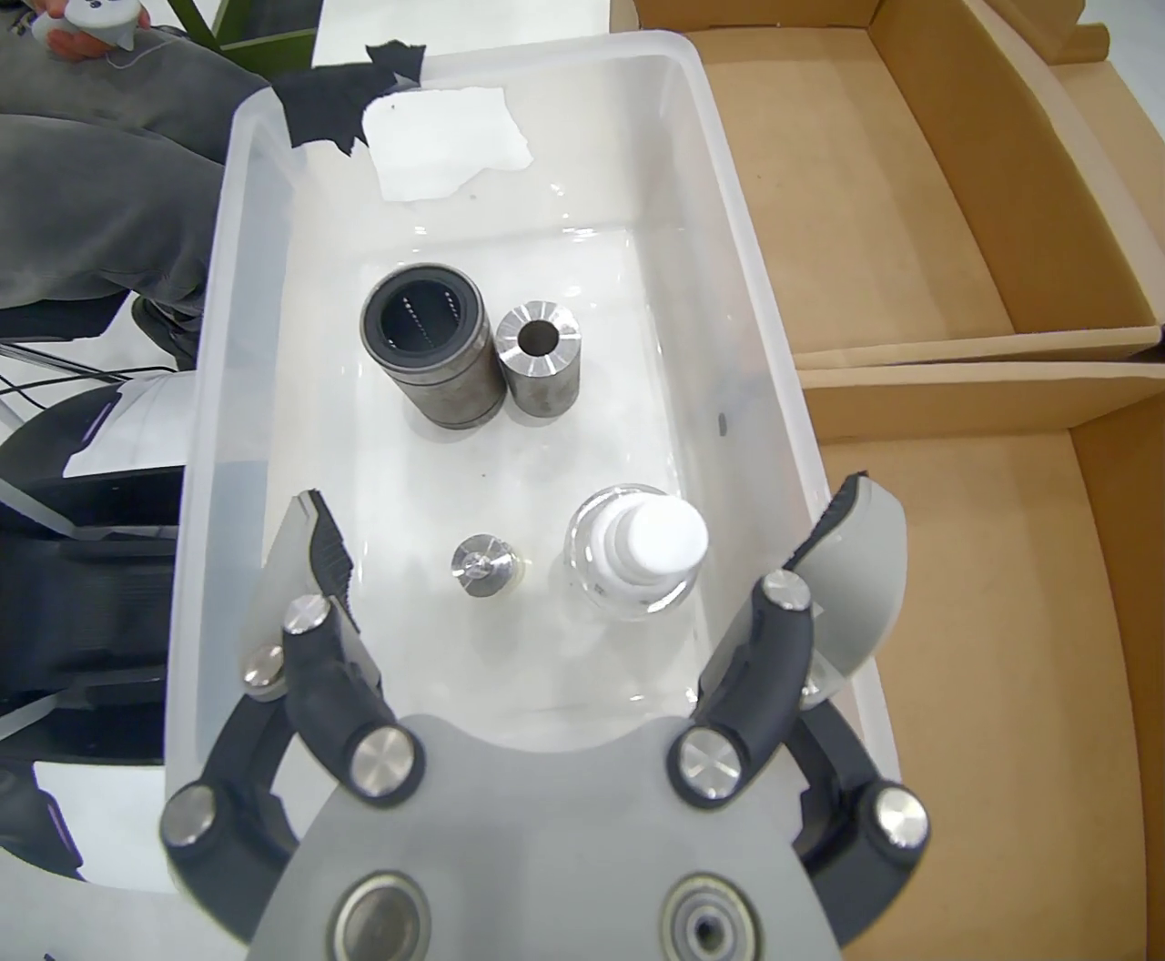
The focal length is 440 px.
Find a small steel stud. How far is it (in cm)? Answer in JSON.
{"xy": [483, 563], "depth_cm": 17.2}
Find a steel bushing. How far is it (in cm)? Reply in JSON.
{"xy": [539, 356], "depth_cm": 20.9}
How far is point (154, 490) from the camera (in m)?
0.503
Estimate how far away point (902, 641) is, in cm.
20.0
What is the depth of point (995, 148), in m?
0.232
